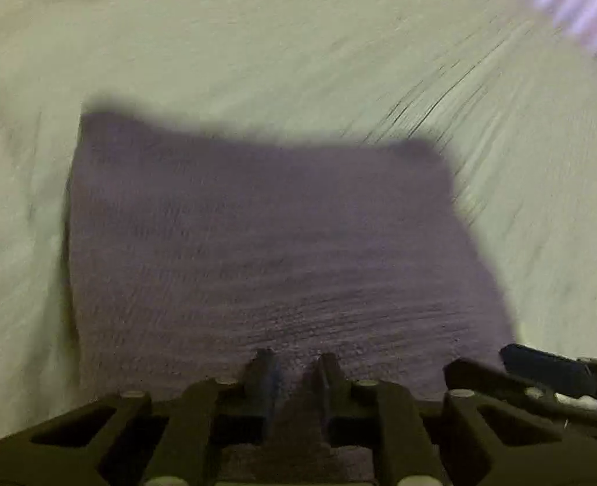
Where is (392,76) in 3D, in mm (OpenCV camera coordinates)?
(103, -184, 450)

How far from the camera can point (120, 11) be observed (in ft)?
1.15

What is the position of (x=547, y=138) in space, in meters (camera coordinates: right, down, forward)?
(0.346, -0.149, 0.525)

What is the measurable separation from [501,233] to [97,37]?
40.0cm

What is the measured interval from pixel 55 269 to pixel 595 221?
0.57 metres

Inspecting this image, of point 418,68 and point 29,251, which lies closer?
point 29,251

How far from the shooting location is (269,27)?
16.55 inches

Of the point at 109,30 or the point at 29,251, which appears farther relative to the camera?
the point at 109,30

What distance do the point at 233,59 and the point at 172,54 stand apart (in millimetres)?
55

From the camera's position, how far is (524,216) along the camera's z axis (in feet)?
1.31

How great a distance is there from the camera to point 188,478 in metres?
0.06

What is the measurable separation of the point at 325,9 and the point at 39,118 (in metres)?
0.38

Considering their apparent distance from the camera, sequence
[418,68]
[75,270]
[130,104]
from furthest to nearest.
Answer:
[418,68] > [130,104] > [75,270]

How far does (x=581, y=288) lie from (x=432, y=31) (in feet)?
1.36

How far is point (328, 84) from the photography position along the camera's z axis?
0.40 m

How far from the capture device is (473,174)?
403 mm

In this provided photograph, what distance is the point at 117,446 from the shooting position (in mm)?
71

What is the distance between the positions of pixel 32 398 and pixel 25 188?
0.13 metres

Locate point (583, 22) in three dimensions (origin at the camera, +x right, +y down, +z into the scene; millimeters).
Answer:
(1058, -839, 1218)

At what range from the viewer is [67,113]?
26.4 centimetres

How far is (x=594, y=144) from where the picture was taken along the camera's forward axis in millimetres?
601

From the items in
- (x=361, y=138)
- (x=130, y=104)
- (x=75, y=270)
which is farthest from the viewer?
(x=361, y=138)
